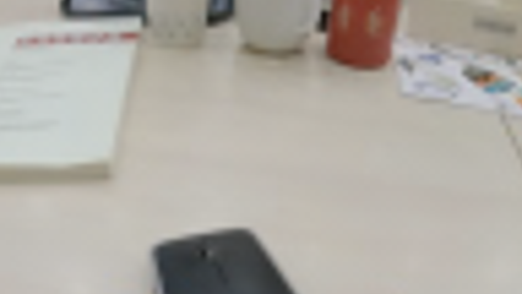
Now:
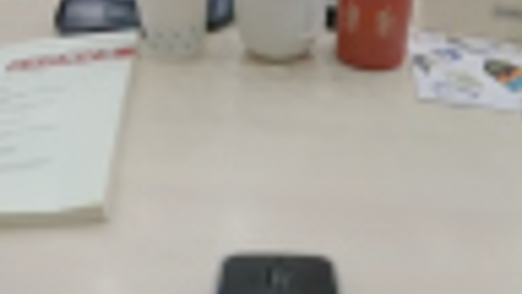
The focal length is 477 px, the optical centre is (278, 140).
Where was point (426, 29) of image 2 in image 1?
[411, 36]
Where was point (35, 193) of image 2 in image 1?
[43, 150]
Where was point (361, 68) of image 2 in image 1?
[349, 64]
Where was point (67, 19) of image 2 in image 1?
[73, 3]
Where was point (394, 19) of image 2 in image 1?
[383, 20]
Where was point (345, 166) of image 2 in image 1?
[332, 145]
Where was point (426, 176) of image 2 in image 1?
[407, 159]
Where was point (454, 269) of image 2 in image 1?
[430, 237]
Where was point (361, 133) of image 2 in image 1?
[348, 119]
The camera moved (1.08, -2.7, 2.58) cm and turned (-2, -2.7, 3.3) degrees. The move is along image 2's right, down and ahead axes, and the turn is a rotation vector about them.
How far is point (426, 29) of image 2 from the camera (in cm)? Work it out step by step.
Match in image 1: (411, 36)
Lens distortion: too large to triangulate
Depth by eye ≈ 47.8 cm
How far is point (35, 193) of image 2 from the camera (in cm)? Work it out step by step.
Match in image 1: (43, 150)
Lens distortion: too large to triangulate
Depth by eye ≈ 26.3 cm
